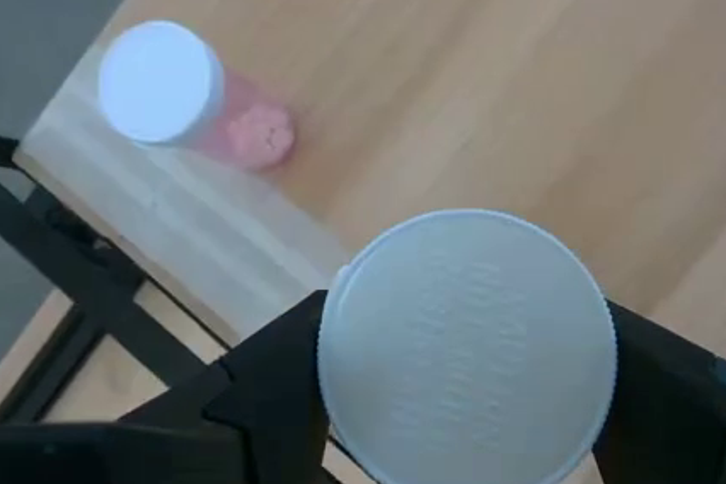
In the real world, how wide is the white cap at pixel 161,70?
2.7 centimetres
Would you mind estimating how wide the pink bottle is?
2.1 centimetres
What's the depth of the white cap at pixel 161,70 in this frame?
11.6 centimetres
